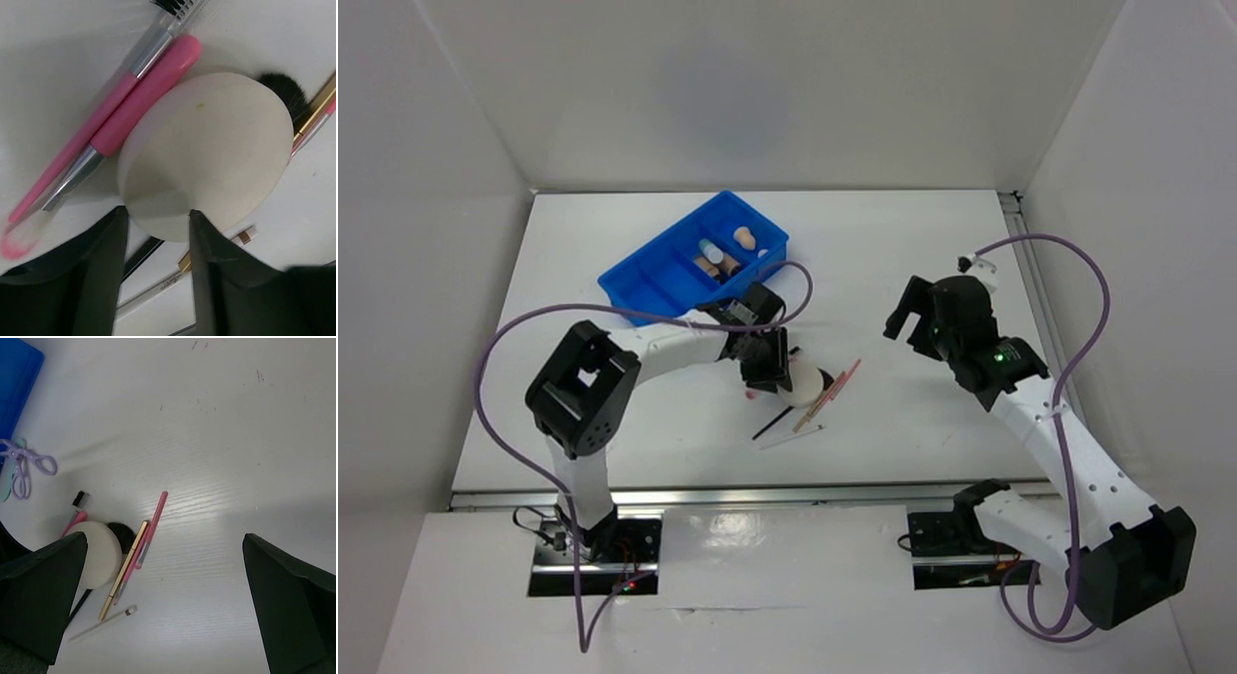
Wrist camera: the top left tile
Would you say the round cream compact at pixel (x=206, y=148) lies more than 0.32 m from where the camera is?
nope
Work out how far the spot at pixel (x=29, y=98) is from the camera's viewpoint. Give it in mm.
115
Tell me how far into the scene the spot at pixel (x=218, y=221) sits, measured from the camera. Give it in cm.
16.4
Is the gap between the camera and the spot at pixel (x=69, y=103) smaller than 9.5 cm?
nope
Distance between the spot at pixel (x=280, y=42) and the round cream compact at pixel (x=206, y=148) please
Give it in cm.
6.1
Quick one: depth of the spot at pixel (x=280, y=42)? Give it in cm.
14.4
